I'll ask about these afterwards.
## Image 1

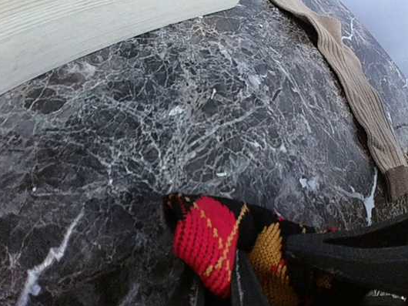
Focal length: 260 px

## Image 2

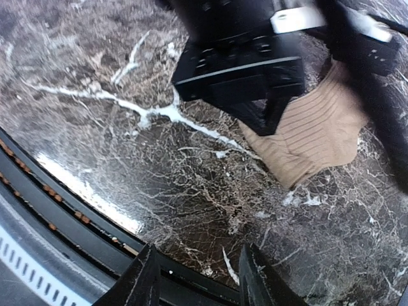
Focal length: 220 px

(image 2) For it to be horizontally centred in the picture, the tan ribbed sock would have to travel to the left.
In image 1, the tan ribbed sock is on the right.
